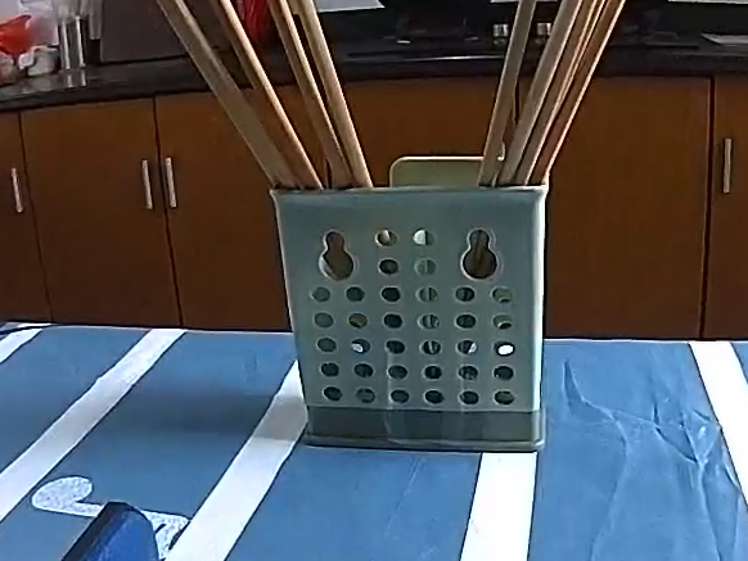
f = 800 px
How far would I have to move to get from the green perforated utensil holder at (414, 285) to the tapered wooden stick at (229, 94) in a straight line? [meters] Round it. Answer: 0.13 meters
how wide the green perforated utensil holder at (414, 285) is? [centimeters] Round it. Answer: 13 centimeters
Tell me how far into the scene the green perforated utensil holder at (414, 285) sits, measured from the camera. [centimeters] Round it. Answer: 39 centimeters
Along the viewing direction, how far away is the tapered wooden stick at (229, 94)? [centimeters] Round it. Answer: 34 centimeters
